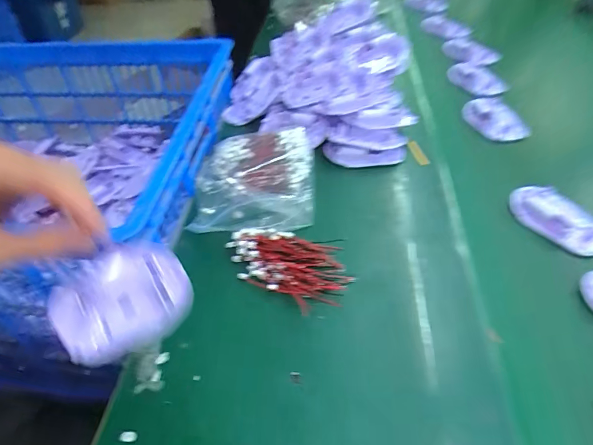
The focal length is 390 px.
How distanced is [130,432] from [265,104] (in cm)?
45.3

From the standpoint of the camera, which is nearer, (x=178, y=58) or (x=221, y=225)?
(x=221, y=225)

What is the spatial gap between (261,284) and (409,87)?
16.08 inches

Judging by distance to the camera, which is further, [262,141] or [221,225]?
[262,141]

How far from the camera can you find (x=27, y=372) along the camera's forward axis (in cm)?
59.5

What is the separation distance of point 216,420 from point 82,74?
644 millimetres

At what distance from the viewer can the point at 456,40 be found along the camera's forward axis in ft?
2.35

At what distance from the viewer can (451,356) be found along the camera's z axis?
33.1 cm

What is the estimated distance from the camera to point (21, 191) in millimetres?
208

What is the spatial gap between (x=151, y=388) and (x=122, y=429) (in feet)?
0.11

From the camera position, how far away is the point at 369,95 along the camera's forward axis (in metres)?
0.51

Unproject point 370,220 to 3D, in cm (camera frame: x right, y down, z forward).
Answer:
(7.8, -0.2, 43.1)

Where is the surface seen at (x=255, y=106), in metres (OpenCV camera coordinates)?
(-0.061, -0.172, 0.574)

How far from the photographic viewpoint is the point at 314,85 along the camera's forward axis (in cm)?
56.0

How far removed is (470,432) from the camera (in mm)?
292

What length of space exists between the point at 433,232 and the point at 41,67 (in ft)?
2.32

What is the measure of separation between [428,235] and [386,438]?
0.20 m

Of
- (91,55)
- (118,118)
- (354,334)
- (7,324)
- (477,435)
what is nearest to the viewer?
(477,435)

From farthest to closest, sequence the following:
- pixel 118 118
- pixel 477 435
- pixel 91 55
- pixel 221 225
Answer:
pixel 118 118 > pixel 91 55 > pixel 221 225 > pixel 477 435

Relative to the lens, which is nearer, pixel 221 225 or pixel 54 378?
pixel 221 225

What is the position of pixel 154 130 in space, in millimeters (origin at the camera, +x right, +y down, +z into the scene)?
(-271, -176, 723)

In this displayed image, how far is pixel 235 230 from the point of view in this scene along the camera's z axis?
0.41 m

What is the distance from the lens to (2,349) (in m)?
0.54
